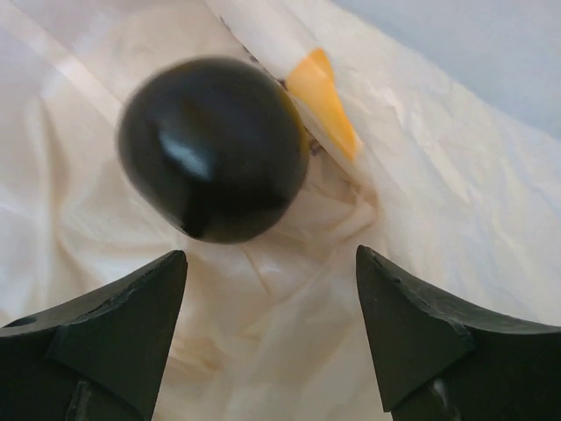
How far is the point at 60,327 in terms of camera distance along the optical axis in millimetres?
68

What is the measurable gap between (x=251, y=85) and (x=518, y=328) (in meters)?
0.093

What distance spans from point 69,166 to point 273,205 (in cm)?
10.6

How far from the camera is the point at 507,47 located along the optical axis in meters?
0.158

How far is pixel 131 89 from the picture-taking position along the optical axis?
0.157 m

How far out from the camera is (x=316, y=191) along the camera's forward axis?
160 mm

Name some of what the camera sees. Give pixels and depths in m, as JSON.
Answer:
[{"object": "dark round fruit", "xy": [212, 147], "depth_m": 0.102}]

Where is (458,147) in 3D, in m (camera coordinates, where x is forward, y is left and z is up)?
(0.162, -0.083, 0.031)

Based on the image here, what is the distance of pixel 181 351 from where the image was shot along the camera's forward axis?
15.9 cm

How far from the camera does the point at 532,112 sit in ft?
0.528

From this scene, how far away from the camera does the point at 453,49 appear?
158 mm

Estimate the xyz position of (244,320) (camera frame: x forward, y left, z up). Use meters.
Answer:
(0.161, 0.017, -0.050)

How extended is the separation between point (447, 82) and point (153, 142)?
0.438ft

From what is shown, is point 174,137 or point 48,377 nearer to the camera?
point 48,377

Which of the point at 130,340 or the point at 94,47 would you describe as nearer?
the point at 130,340

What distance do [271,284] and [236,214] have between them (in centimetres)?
5.9

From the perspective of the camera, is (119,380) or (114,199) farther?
(114,199)

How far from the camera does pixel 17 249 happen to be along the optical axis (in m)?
0.163
